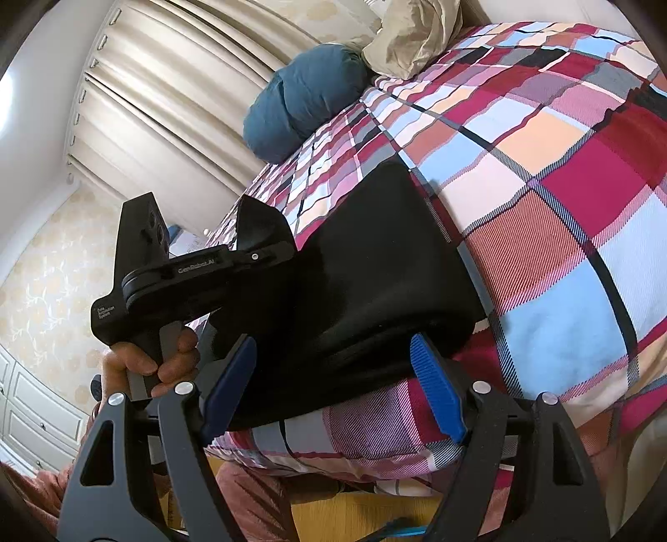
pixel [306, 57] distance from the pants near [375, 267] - 938 mm
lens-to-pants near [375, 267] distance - 156 mm
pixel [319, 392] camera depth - 171 mm
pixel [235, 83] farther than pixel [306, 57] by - 610 mm
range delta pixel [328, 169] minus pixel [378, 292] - 354 mm
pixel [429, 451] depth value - 120 mm
